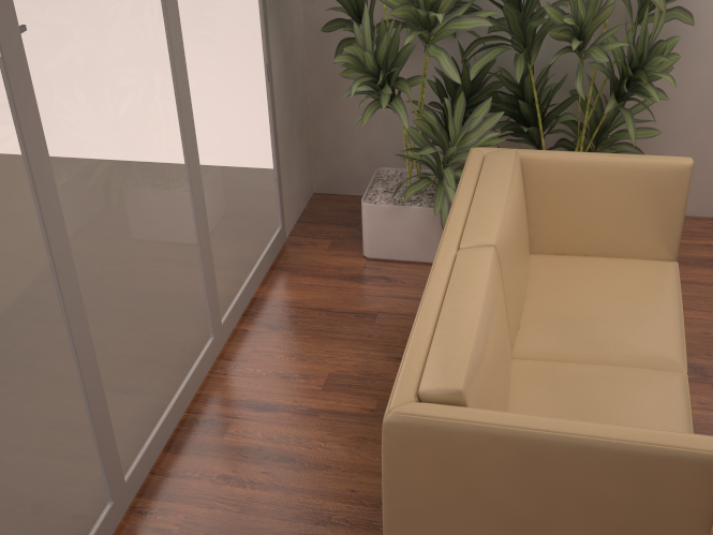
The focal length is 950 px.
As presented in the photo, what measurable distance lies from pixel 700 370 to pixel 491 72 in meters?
1.86

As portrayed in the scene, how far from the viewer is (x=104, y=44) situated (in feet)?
9.57

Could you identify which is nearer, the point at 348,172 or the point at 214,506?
the point at 214,506

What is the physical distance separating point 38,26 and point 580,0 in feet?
7.02

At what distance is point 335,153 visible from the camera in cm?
534

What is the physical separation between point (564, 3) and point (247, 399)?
7.00 feet

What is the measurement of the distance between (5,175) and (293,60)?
8.70 feet

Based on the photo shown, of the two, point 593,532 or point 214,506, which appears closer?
point 593,532

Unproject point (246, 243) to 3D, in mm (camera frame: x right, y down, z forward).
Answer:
(-510, -108, 4367)

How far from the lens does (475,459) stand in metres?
2.50

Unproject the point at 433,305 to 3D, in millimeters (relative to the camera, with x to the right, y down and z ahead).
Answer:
(237, 117, 2943)

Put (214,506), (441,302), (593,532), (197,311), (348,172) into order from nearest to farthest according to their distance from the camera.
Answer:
1. (593,532)
2. (441,302)
3. (214,506)
4. (197,311)
5. (348,172)

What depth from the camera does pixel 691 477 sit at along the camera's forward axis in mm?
2372

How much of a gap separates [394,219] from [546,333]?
1375 mm

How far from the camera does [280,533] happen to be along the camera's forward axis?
3.19m

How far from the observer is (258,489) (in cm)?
338

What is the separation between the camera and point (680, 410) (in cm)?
306

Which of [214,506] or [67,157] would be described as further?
[214,506]

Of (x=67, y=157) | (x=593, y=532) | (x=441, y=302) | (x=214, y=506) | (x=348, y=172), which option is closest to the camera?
(x=593, y=532)

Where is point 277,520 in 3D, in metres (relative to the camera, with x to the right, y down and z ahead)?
(-0.28, 0.89, 3.25)

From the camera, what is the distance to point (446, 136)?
4603 mm

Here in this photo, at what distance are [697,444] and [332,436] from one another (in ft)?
5.21

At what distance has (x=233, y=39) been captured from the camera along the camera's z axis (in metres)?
4.01
